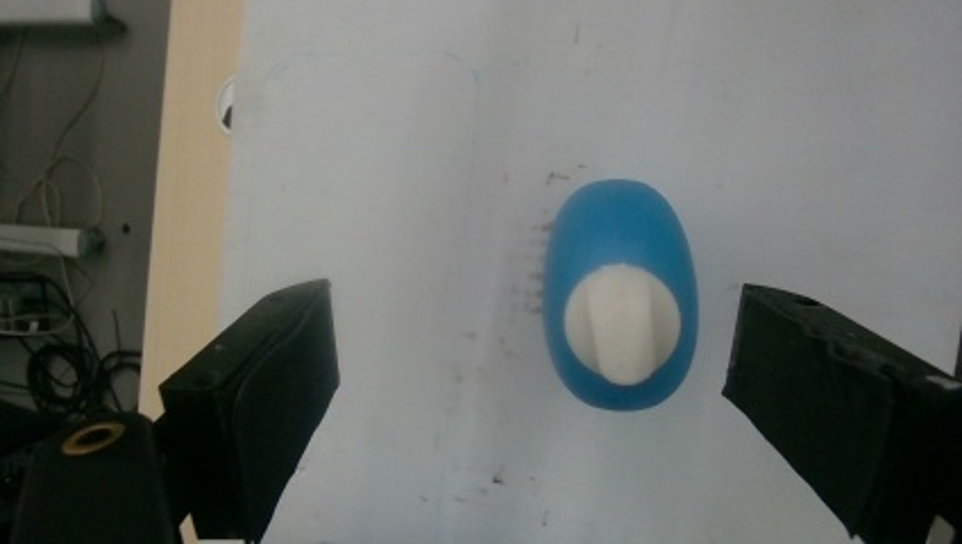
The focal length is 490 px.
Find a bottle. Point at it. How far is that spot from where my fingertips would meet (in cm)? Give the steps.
Where the fingertips would meet: pixel (523, 305), depth ≈ 11.4 cm
Bottle: pixel (618, 234), depth ≈ 16.1 cm
Ahead = object depth - fingertip depth = 16.1 - 11.4 = 4.7 cm
Right of the fingertips ≈ 3.5 cm
Down from the fingertips ≈ -2.0 cm
Straight-line distance = √(ahead² + right² + down²) = √(4.7² + 3.5² + (-2.0)²) = 6.2 cm
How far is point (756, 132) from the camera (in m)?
0.304
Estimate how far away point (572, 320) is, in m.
0.146
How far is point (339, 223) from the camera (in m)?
0.373
